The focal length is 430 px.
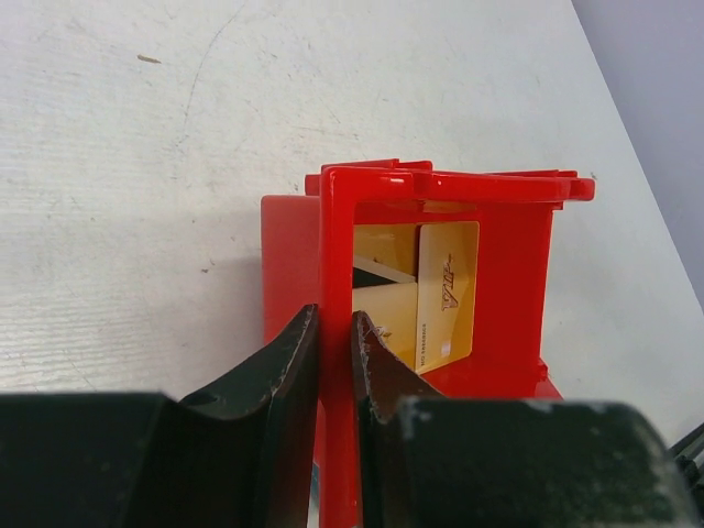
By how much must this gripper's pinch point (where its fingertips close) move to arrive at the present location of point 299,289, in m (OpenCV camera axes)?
(-0.015, -0.009, 0.023)

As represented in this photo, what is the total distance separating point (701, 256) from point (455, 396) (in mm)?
632

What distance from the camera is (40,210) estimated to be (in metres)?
0.196

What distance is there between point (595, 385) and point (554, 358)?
0.202ft

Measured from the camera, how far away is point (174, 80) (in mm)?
257

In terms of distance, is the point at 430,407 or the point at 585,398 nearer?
the point at 430,407

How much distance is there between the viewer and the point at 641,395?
1.447 ft

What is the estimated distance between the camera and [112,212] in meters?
0.214

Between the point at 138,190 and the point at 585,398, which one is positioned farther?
the point at 585,398

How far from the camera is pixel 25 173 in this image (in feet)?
0.649

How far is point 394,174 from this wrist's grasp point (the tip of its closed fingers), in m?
0.052

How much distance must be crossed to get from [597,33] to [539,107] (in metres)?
0.352

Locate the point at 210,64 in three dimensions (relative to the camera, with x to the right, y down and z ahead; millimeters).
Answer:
(-89, -131, 276)

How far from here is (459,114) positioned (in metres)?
0.419

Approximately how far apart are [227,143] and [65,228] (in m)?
0.103

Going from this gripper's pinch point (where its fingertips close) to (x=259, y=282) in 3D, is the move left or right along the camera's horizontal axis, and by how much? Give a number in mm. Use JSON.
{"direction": "left", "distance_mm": 47}

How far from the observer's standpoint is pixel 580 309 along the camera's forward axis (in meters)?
0.428

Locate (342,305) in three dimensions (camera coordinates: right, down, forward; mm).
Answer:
(-2, 11, 131)

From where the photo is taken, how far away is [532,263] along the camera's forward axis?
247 mm

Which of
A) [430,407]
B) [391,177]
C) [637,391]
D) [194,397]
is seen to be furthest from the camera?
[637,391]

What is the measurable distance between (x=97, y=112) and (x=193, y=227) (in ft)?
0.252

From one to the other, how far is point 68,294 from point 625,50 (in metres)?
0.859

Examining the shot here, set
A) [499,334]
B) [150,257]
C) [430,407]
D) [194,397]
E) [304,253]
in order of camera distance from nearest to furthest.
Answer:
1. [430,407]
2. [194,397]
3. [304,253]
4. [150,257]
5. [499,334]

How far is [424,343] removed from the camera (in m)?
0.244

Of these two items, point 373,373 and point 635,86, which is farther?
point 635,86

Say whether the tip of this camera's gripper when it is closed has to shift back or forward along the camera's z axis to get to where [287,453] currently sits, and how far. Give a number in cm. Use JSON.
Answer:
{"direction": "back", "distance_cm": 7.0}

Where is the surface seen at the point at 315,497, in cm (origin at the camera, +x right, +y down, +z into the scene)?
(-1.8, 11.8, 22.2)
